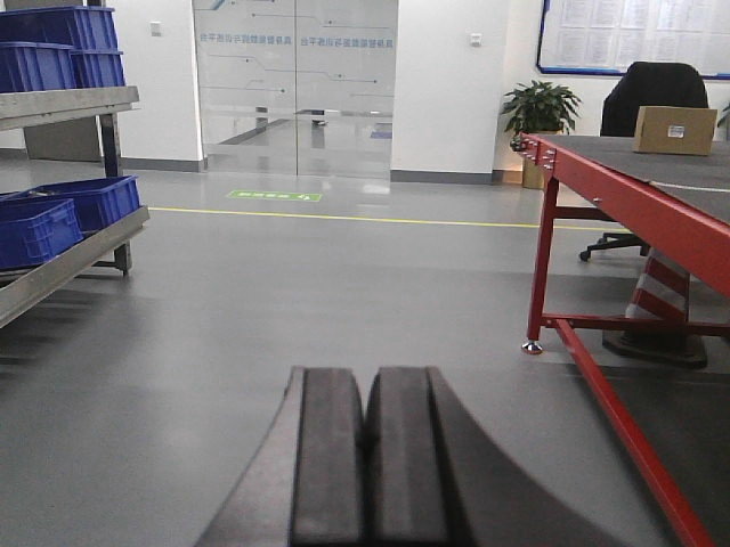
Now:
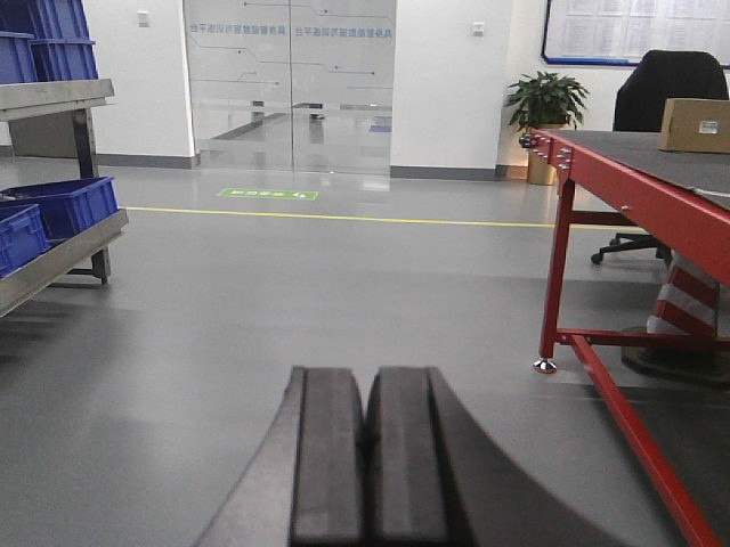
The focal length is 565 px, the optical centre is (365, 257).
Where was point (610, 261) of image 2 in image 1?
[597, 258]
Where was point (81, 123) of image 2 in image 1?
[108, 126]
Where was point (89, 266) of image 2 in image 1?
[112, 259]
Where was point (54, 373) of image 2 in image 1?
[87, 351]
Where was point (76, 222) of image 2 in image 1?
[105, 216]
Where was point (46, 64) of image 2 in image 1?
[82, 72]
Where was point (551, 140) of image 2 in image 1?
[538, 143]
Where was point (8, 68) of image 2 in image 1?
[52, 76]
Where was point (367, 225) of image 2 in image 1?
[369, 224]
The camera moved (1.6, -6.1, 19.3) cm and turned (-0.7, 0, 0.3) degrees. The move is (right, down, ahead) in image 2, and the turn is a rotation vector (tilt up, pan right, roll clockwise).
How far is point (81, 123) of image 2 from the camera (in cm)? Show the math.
Same point in image 1: (108, 126)
Lens distortion: small
With the camera's turn undone = (108, 126) rotated by (0.7, 0, -0.3) degrees = (107, 120)
Parallax in x = 107 - 81 = 26 px
Pixels from centre = 107 - 365 = -258 px
Depth = (focal length × move right - pixels from centre × move ahead) / parallax = (565 × 1.6 - (-258) × 19.3) / 26 = (904 - (-4979.4)) / 26 = 5883.4 / 26 = 226.3 cm
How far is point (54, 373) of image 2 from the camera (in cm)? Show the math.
Same point in image 1: (87, 351)
Lens distortion: small
With the camera's turn undone = (87, 351) rotated by (0.7, 0, -0.3) degrees = (88, 345)
Parallax in x = 88 - 54 = 34 px
Pixels from centre = 88 - 365 = -277 px
Depth = (focal length × move right - pixels from centre × move ahead) / parallax = (565 × 1.6 - (-277) × 19.3) / 34 = (904 - (-5346.1)) / 34 = 6250.1 / 34 = 183.8 cm
